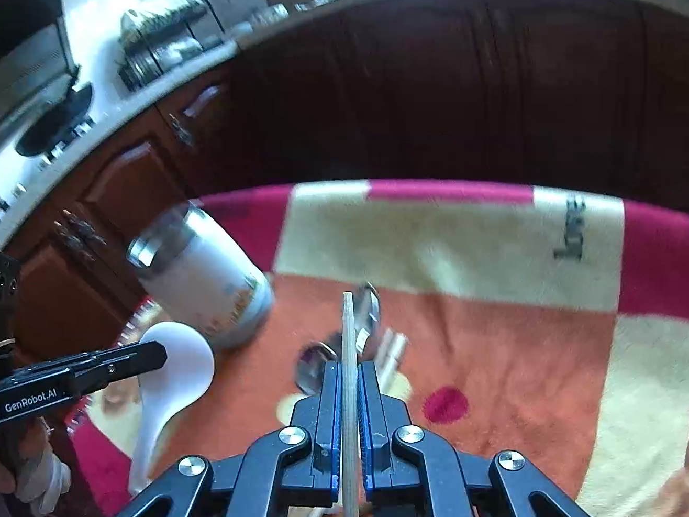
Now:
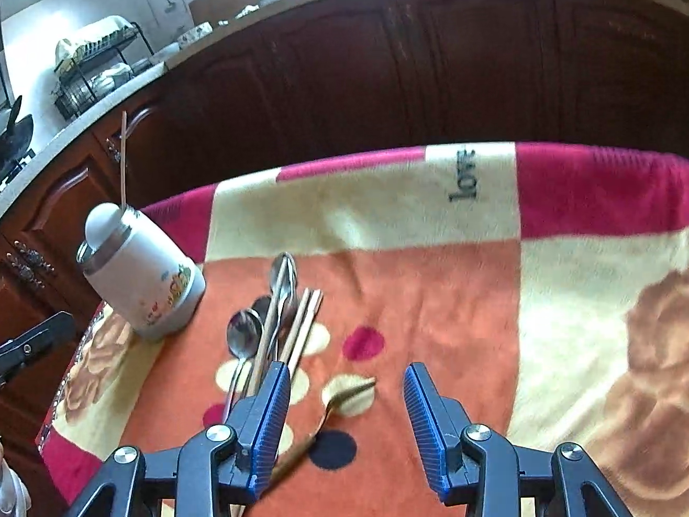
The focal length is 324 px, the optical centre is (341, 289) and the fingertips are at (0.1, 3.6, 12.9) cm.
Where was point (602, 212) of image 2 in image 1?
out of view
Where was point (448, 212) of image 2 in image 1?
[551, 270]
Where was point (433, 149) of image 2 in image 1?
[540, 192]
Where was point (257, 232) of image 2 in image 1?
[336, 251]
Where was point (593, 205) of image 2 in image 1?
[688, 285]
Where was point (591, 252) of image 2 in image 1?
[678, 337]
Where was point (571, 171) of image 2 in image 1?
[674, 243]
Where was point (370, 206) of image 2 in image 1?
[468, 248]
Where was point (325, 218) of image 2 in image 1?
[416, 251]
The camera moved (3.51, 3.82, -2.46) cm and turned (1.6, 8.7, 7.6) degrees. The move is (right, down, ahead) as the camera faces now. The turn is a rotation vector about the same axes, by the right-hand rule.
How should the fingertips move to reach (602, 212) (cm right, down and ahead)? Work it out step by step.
Same point in image 1: out of view, so can't triangulate
Depth by eye ≈ 20.5 cm
Right of the camera ≈ 22.4 cm
Down from the camera ≈ -6.6 cm
From the fingertips = (right, down, depth) - fingertips = (22.4, -6.6, 20.5) - (0.1, 3.6, 12.9) = (22.3, -10.2, 7.6) cm
Between the fingers? no
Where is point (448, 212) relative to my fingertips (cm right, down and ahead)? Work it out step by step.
Same point in image 1: (551, 270)
Lens distortion: large, but it mostly cancels out here
With the camera's turn undone = (551, 270) rotated by (-1.6, -8.7, -7.6) degrees = (483, 258)
Parallax in y = 258 - 212 = 46 px
Pixels from centre = 258 - 289 = -31 px
Depth = (focal length × move down - pixels from centre × move ahead) / parallax = (324 × 3.82 - (-31) × (-2.46)) / 46 = (1237.68 - 76.26) / 46 = 1161.42 / 46 = 25.2 cm
Right of the camera ≈ 8.8 cm
Down from the camera ≈ -6.4 cm
From the fingertips = (right, down, depth) - fingertips = (8.8, -6.4, 25.2) - (0.1, 3.6, 12.9) = (8.7, -10.0, 12.3) cm
Between the fingers? no
